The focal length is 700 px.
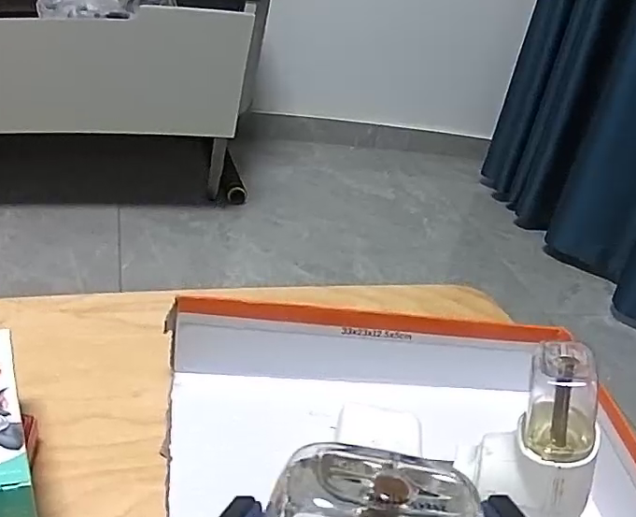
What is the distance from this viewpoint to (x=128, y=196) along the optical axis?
1407mm

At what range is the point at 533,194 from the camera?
63.78 inches

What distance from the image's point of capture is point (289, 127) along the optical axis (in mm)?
1820

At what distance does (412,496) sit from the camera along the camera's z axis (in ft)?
0.413

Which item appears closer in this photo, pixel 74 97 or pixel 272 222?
pixel 74 97

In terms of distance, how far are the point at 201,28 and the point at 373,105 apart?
77.6 cm

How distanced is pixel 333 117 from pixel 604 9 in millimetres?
757

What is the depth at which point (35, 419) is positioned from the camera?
0.309 metres

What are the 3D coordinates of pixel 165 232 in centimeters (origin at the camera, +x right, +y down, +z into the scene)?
(-28.9, -5.4, 130.8)

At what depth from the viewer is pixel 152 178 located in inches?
59.17

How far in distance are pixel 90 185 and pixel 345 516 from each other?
139.7 centimetres

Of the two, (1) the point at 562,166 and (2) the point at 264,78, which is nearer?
(1) the point at 562,166

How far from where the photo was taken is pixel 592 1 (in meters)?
1.418

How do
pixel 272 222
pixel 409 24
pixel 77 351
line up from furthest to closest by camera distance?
1. pixel 409 24
2. pixel 272 222
3. pixel 77 351

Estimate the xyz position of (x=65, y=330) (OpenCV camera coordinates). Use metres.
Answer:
(-0.151, 0.039, 0.395)

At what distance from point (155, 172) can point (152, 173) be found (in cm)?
1.7

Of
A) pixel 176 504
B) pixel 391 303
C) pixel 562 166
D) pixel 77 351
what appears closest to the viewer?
pixel 176 504

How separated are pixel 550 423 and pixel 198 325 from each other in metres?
0.187

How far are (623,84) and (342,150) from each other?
77.2 cm

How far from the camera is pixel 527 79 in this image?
1658mm

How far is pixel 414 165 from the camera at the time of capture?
1.865 m

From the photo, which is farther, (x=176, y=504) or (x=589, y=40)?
(x=589, y=40)

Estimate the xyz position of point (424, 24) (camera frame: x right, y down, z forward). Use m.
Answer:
(0.265, -0.614, 1.734)
